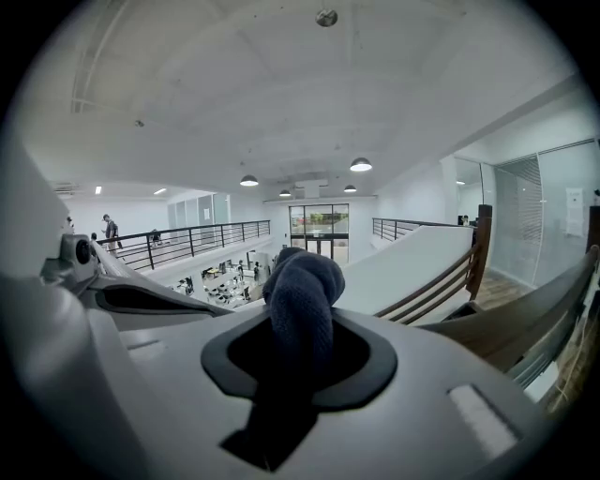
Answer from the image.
Query: Quick one: point (384, 305) or point (247, 201), which is farther out from the camera?
Result: point (247, 201)
Query: From this vantage point, how far off is point (295, 202)?
Result: 24.8 feet
Query: depth of point (368, 286)
Result: 5.0 feet
Query: Along the viewing direction, how far away is point (365, 116)?
Result: 8.3 feet
Query: Along the viewing direction, how far away is point (247, 290)?
Result: 20.3 feet
Query: Depth to point (389, 209), please.
Result: 16.0 feet
